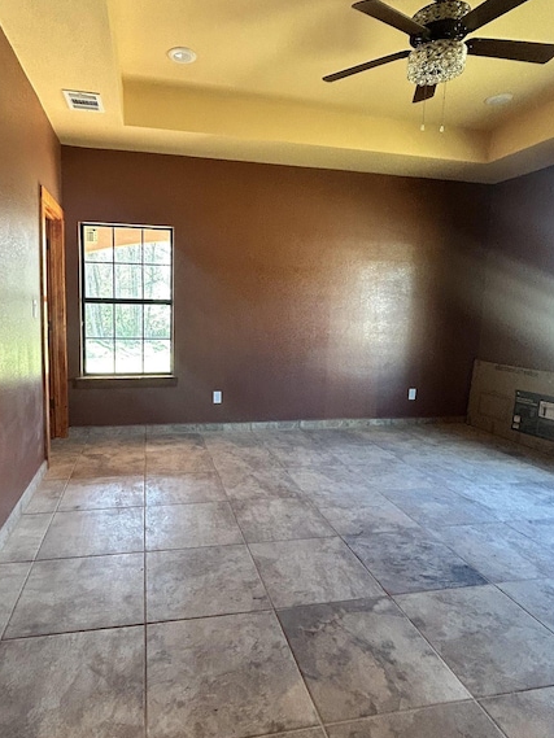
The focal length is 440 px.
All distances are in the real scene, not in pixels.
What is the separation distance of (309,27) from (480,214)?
3282mm

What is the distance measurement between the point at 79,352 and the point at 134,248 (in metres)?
1.15

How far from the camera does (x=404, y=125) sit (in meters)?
4.11

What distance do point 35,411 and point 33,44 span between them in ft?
7.43

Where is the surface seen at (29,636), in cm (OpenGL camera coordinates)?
(-99, -106, -165)

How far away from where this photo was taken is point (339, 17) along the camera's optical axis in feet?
8.48

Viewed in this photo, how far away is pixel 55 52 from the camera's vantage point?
2357 mm

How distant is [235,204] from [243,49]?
1.53m

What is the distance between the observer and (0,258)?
7.12ft

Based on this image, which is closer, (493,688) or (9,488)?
(493,688)

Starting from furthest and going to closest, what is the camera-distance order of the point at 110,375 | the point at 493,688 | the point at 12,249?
the point at 110,375 → the point at 12,249 → the point at 493,688

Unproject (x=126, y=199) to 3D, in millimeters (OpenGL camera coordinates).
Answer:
(-1450, 1617, -3994)

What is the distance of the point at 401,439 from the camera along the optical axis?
15.4 ft

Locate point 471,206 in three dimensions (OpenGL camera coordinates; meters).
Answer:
(2.16, 1.84, -5.14)

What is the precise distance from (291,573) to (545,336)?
3.77 metres

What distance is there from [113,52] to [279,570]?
118 inches

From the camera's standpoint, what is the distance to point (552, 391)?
4.42 m

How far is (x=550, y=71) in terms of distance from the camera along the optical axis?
3.27 metres

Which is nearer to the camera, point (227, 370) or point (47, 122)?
point (47, 122)

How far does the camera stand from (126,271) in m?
4.17

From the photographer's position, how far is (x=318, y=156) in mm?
4154

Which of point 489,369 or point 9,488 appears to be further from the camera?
point 489,369

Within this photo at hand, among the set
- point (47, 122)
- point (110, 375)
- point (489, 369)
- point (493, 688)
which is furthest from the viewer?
point (489, 369)
